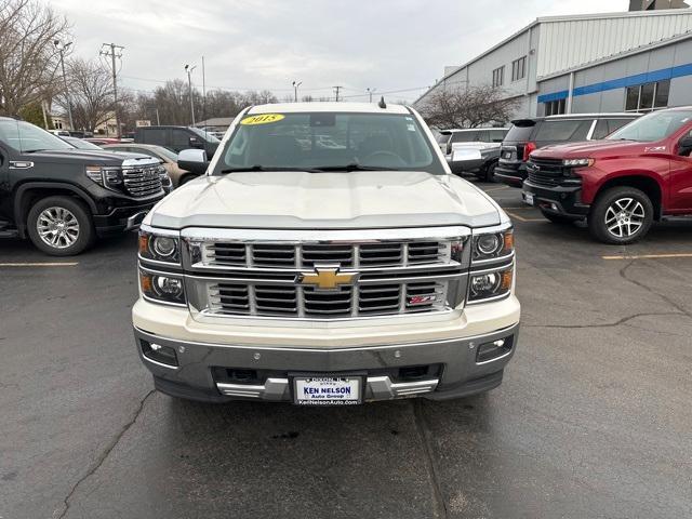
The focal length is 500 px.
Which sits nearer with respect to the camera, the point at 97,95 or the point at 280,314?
the point at 280,314

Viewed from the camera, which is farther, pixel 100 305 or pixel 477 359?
pixel 100 305

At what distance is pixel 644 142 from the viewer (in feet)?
24.2

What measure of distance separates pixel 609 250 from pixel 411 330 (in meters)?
6.10

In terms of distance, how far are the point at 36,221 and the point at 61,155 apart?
986mm

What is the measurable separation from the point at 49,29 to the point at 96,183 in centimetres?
2091

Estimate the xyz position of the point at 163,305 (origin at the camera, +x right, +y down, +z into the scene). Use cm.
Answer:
(-93, 23, 257)

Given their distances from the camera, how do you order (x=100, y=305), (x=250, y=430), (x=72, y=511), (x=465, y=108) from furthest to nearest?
(x=465, y=108), (x=100, y=305), (x=250, y=430), (x=72, y=511)

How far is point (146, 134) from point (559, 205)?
552 inches

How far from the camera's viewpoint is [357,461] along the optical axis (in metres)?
2.68

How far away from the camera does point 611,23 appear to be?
3422 centimetres

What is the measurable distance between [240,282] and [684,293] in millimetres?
5147

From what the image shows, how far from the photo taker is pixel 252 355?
92.6 inches

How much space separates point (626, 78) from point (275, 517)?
27159 mm

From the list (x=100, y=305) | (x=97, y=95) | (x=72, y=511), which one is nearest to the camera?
(x=72, y=511)

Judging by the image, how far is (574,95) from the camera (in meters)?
28.6

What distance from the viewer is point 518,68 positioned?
1506 inches

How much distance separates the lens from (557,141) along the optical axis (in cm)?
1084

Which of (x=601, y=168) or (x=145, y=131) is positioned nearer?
(x=601, y=168)

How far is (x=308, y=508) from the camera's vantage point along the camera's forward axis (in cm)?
234

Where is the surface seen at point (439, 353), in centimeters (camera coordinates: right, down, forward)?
(45, 45, 241)

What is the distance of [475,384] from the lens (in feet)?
8.55

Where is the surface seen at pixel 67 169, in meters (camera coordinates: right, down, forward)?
(-3.81, -1.23, 6.89)
